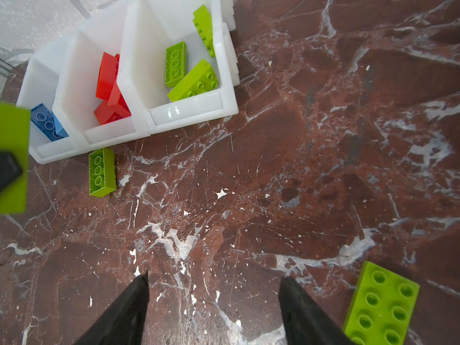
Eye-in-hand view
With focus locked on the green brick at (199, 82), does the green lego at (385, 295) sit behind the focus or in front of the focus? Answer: in front of the focus
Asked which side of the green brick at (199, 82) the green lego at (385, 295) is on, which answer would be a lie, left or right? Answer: left
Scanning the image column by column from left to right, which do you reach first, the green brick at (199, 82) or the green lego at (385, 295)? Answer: the green brick
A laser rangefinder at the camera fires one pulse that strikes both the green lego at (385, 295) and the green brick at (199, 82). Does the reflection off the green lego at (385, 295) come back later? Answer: no
